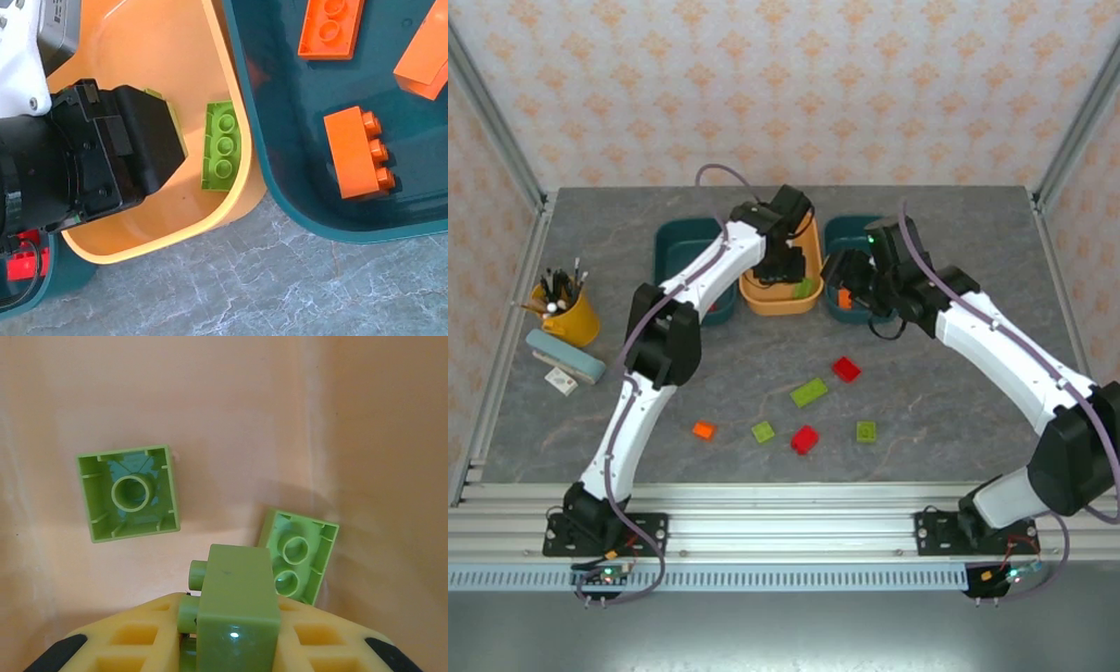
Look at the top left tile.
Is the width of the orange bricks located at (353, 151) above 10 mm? yes
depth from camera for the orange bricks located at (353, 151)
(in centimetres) Roughly 22.7 cm from the viewpoint.
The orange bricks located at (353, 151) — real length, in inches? 1.9 in.
